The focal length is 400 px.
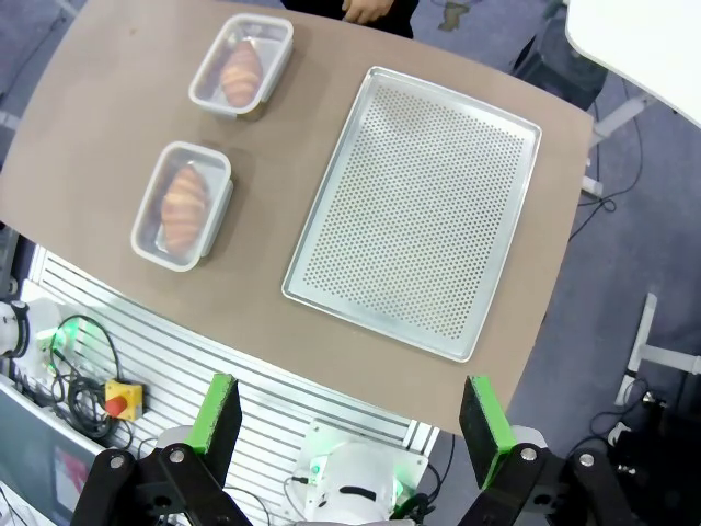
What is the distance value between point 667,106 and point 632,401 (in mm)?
1457

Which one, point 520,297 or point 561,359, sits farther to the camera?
point 561,359

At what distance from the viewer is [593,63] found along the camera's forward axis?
1041 millimetres

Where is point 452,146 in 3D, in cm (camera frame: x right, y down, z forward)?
(16.2, -19.9, 60.1)

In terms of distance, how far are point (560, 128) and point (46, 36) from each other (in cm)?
277.5

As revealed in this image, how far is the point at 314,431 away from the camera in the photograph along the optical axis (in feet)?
2.390

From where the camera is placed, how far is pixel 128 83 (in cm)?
64.7

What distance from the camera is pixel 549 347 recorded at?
1.431 meters

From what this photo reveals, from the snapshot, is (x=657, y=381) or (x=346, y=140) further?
(x=657, y=381)

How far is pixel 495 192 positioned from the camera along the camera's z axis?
0.593 meters

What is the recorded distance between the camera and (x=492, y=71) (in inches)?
23.76

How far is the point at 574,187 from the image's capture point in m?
0.587

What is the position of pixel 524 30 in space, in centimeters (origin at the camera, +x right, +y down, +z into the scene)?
(80.6, -112.4, 149.3)

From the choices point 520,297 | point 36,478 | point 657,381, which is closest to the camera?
point 520,297

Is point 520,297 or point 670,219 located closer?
point 520,297

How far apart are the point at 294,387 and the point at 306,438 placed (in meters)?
0.107

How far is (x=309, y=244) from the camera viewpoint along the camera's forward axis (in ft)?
1.995

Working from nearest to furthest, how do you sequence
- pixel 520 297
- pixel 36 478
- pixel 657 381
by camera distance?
pixel 520 297 < pixel 36 478 < pixel 657 381

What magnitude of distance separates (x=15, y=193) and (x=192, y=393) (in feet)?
2.039

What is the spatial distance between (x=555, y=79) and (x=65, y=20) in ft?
8.720

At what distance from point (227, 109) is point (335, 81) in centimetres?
18.7

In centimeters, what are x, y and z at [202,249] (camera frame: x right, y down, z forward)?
(-22.1, -3.2, 56.0)

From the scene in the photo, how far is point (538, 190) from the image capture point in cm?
59.0
